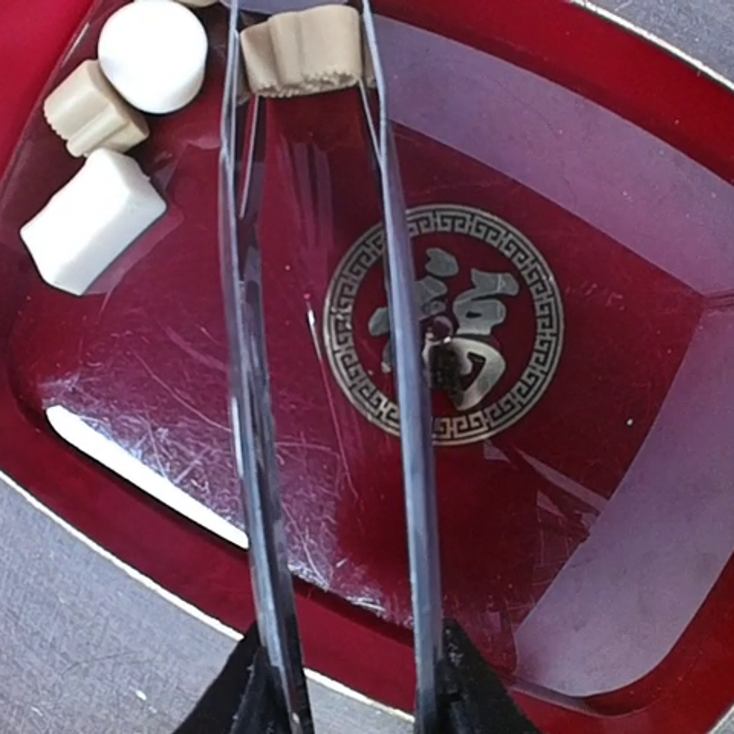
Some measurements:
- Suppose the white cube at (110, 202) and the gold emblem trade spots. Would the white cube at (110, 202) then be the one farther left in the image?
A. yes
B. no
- B
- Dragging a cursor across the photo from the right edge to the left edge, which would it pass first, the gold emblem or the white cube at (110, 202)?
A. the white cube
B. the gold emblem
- B
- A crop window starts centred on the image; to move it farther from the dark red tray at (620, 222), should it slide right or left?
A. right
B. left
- B
